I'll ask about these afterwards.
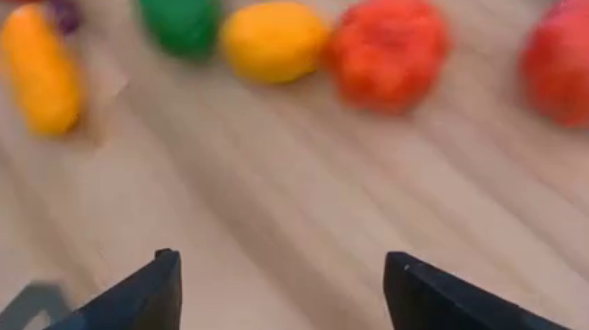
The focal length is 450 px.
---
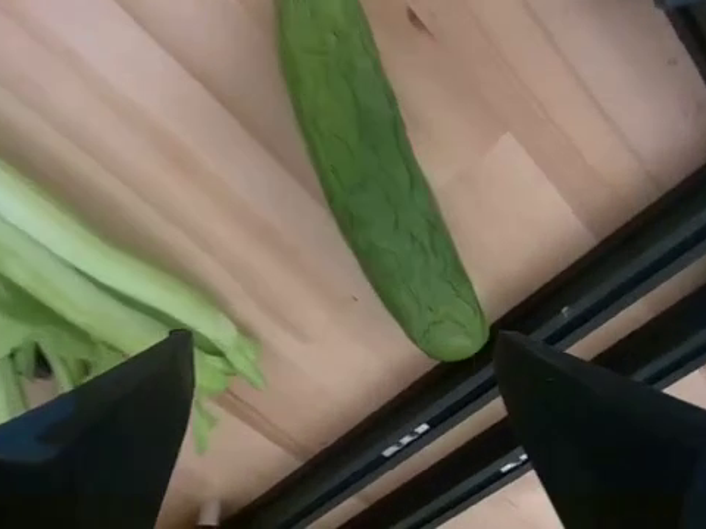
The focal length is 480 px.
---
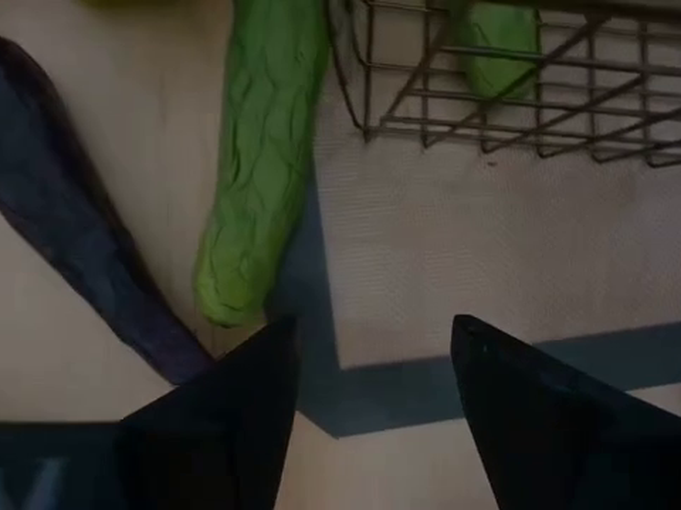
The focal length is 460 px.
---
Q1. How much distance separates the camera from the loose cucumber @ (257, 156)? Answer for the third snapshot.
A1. Roughly 6.2 inches

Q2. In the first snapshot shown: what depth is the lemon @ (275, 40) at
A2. Roughly 12.1 inches

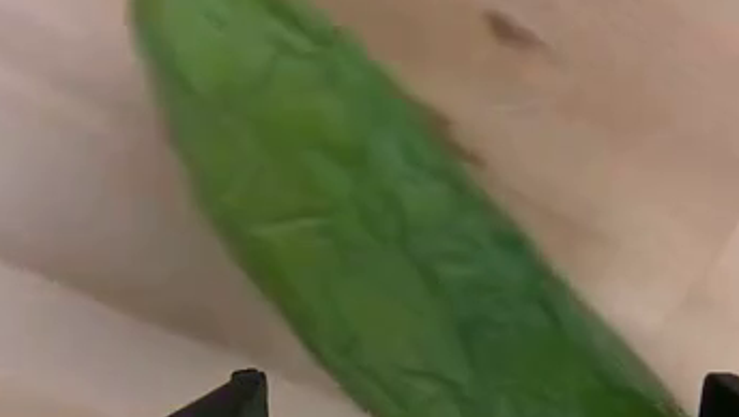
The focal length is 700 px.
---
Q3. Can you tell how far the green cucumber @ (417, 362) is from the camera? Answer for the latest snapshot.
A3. Roughly 3.7 inches

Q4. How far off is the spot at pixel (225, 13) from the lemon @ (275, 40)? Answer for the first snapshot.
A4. Roughly 3.8 inches

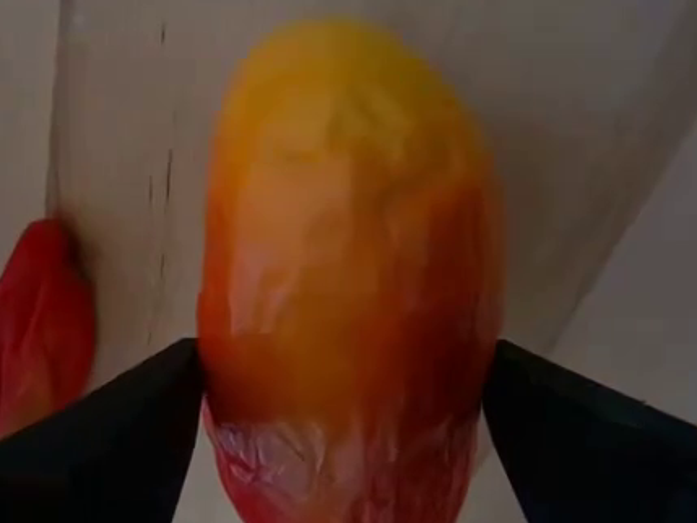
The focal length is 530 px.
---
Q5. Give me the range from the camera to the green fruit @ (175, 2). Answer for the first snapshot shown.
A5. Roughly 12.7 inches

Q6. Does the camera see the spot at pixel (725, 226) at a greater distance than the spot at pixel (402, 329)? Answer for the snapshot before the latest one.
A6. Yep

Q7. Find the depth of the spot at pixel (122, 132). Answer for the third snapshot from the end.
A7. Roughly 7.3 inches

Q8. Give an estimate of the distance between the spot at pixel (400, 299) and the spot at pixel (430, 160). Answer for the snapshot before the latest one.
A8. Roughly 0.7 inches

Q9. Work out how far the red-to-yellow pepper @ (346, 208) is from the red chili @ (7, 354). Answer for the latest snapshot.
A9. Roughly 3.8 inches

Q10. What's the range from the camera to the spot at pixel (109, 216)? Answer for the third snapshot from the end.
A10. Roughly 6.3 inches

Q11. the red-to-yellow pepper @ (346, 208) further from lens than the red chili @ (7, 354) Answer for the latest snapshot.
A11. Nope

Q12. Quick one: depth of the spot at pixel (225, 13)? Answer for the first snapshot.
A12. Roughly 14.9 inches

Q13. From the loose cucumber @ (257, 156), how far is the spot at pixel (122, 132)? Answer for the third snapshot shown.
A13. Roughly 2.6 inches

